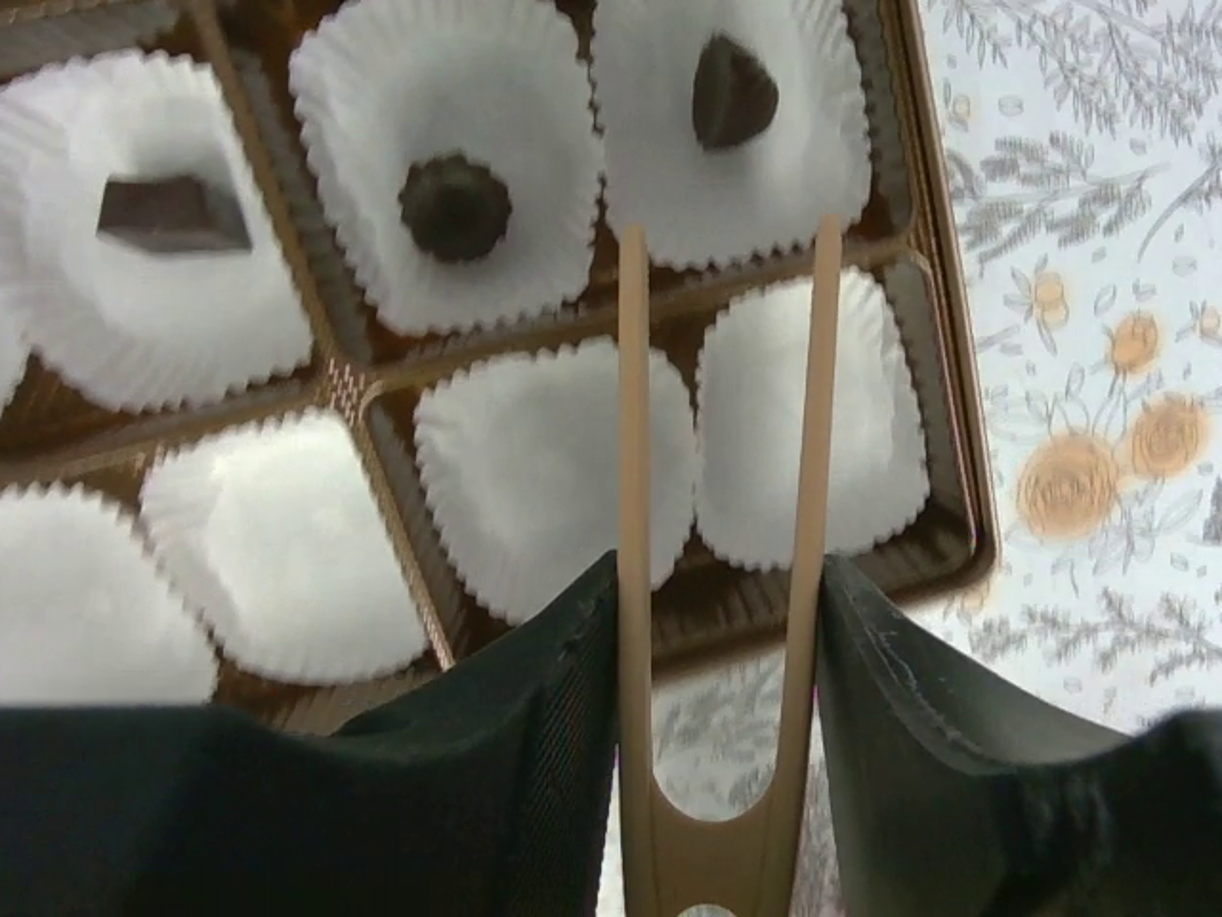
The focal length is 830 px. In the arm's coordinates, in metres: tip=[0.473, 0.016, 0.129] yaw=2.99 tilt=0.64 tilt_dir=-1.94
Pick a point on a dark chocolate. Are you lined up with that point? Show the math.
Dark chocolate: pixel (170, 214)
Where the gripper would land if lowered straight down: (670, 441)
Offset right in the picture ≈ -0.127 m
Offset up in the picture ≈ 0.066 m
Picture right, in the arm's axes = (cos(yaw), sin(yaw)) = (cos(2.99), sin(2.99)) = (-0.989, 0.151)
Picture up, in the arm's axes = (-sin(yaw), cos(yaw)) = (-0.151, -0.989)
Move = offset right · picture right + offset up · picture up = -0.127 · (-0.989, 0.151) + 0.066 · (-0.151, -0.989) = (0.116, -0.084) m
Target = tip + move = (0.473, 0.016) + (0.116, -0.084) = (0.589, -0.068) m
Distance to move = √(0.116² + (-0.084)²) = 0.143 m
Lined up (within 0.02 m)? 0.143 ≥ 0.02, so no
